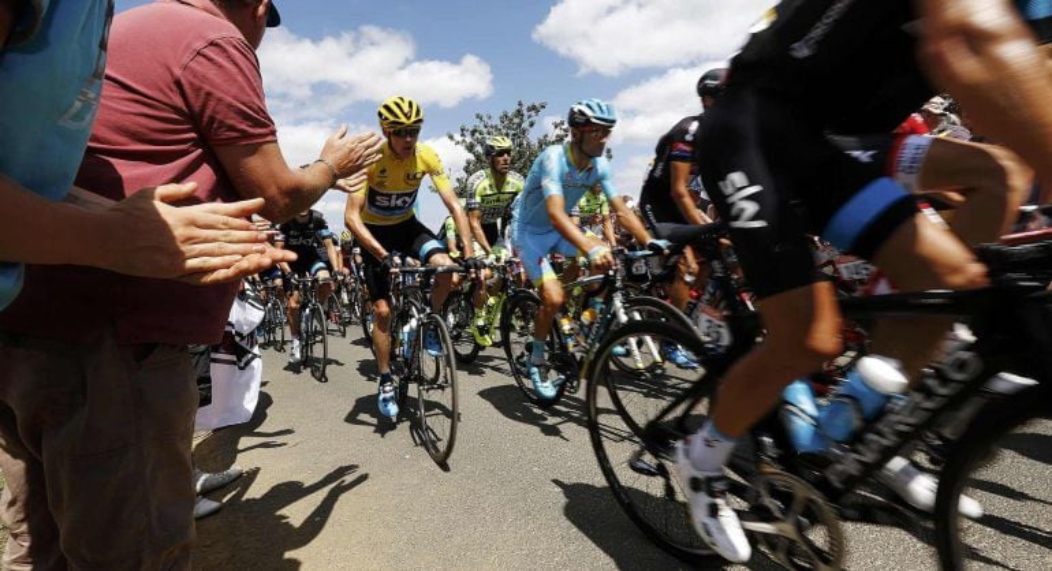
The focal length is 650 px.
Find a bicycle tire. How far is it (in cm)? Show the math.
Location: (646, 443)
Edges: (625, 325), (668, 552)
Size in the image = √((668 − 625)² + (552 − 325)²) = 231 px
Physical size ≈ 66.1 cm
Distance from the camera = focal length × physical size ÷ size in the image = 650 × 66.1 ÷ 231 = 186.0 cm
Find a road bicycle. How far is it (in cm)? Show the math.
Location: (424, 361)
Edges: (409, 268), (441, 465)
Size in the image = √((441 − 409)² + (465 − 268)²) = 200 px
Physical size ≈ 82.4 cm
Distance from the camera = focal length × physical size ÷ size in the image = 650 × 82.4 ÷ 200 = 267.8 cm
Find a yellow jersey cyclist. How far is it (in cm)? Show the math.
Location: (400, 227)
Edges: (390, 415), (406, 99)
Size in the image = √((406 − 390)² + (415 − 99)²) = 316 px
Physical size ≈ 162.5 cm
Distance from the camera = focal length × physical size ÷ size in the image = 650 × 162.5 ÷ 316 = 334.3 cm
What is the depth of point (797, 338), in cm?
125.4
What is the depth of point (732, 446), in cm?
139.9
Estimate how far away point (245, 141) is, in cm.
115.6
